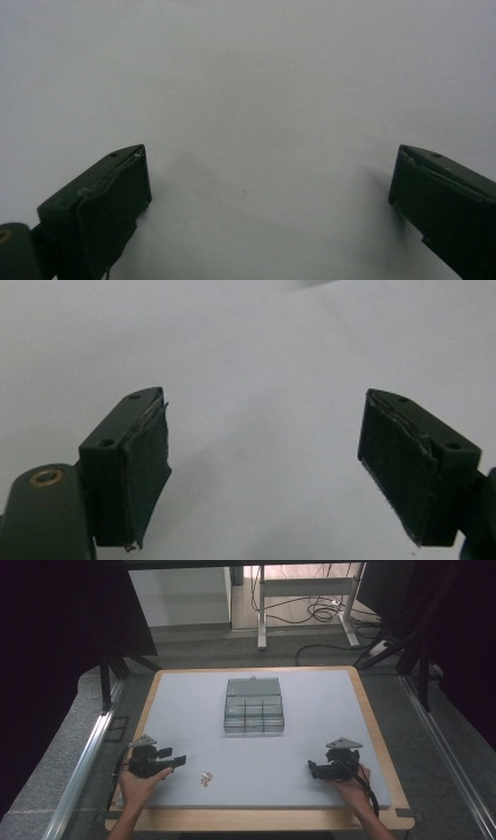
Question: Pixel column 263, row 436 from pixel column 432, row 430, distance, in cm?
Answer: ~8.1 cm

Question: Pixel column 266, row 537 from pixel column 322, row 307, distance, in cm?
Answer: ~14.6 cm

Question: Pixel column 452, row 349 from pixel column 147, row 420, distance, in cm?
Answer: ~23.1 cm

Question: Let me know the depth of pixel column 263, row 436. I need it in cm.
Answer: ~15.3 cm

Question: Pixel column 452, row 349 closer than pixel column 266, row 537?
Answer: Nope

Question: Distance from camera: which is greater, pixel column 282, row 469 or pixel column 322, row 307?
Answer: Pixel column 322, row 307

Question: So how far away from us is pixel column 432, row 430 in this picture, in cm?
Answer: ~8.1 cm

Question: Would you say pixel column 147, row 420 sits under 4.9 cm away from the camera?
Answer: Nope

